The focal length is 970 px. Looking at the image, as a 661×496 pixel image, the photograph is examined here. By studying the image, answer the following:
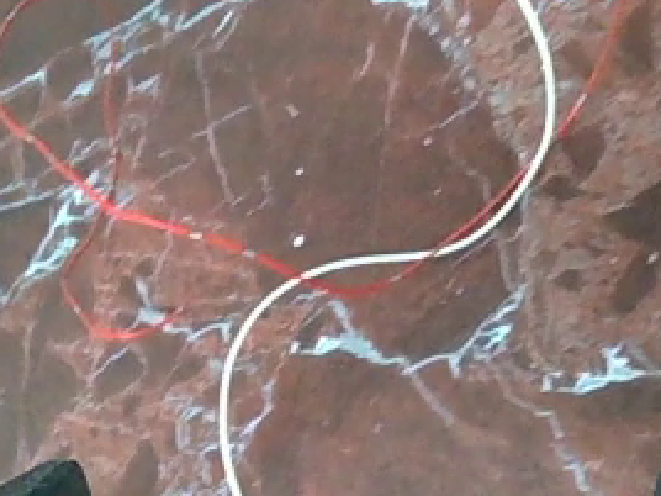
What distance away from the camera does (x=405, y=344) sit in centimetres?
29.8

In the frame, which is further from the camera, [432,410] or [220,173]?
[220,173]

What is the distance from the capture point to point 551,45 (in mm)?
298

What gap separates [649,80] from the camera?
0.28 meters

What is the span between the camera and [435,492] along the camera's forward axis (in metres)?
0.28

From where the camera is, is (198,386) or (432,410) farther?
(198,386)

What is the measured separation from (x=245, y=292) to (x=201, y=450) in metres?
0.06

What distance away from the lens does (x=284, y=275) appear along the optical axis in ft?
1.08

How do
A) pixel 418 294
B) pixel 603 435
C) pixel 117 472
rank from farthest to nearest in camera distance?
pixel 117 472 > pixel 418 294 > pixel 603 435

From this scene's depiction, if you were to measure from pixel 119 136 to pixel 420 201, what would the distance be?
0.14 m

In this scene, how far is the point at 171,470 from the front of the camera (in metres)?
0.34

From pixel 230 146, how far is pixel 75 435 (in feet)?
0.40

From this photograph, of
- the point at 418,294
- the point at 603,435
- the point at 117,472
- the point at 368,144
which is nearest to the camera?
the point at 603,435

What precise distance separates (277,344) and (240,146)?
0.08m

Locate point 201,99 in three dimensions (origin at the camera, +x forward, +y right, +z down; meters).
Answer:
(0.371, -0.048, -0.054)

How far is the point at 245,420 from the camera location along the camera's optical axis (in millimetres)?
323

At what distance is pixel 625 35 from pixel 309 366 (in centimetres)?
13.9

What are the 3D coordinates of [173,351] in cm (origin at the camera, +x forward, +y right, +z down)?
(34.7, -5.6, 3.7)

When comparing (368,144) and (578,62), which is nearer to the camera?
(578,62)

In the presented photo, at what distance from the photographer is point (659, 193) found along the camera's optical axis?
26.8 cm

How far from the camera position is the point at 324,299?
31.8 cm

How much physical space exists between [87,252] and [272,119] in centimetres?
9.4

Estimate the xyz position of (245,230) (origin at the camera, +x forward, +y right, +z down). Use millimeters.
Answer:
(344, -30, -5)
